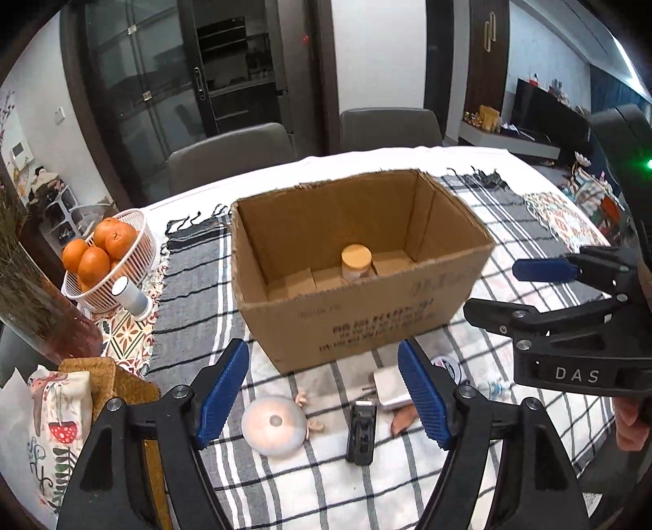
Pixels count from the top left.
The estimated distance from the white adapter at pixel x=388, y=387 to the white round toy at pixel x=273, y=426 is 5.0 inches.
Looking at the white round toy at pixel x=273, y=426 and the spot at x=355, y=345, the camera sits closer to the white round toy at pixel x=273, y=426.
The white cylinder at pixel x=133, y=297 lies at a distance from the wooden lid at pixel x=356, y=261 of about 13.9 inches.
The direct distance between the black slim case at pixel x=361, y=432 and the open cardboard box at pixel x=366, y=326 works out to 4.0 inches.
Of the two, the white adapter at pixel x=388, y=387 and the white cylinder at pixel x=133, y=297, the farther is the white cylinder.
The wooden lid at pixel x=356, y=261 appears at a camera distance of 12.9 inches.
